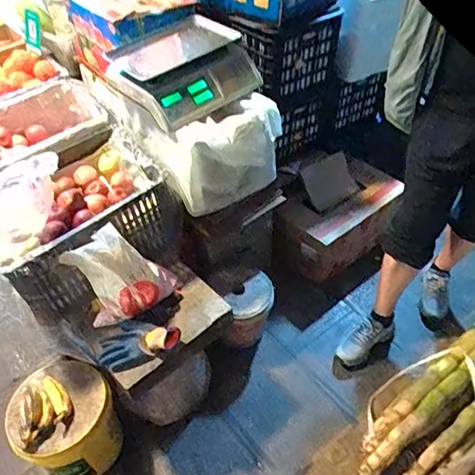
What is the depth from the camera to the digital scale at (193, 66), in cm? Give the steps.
Edge pixels: (117, 91), (240, 34)
Physical size across the view ≈ 38.7 cm
Size in pixels = sqrt((240 - 117)^2 + (91 - 34)^2) = 136 px
Focal length ≈ 480 px
Depth = focal length * physical size / size in pixels = 480 * 38.7 / 136 = 136.6 cm
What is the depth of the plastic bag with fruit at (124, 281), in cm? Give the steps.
Edge pixels: (93, 326), (172, 274)
Physical size across the view ≈ 25.0 cm
Size in pixels = sqrt((172 - 93)^2 + (326 - 274)^2) = 95 px
Depth = focal length * physical size / size in pixels = 480 * 25.0 / 95 = 126.3 cm
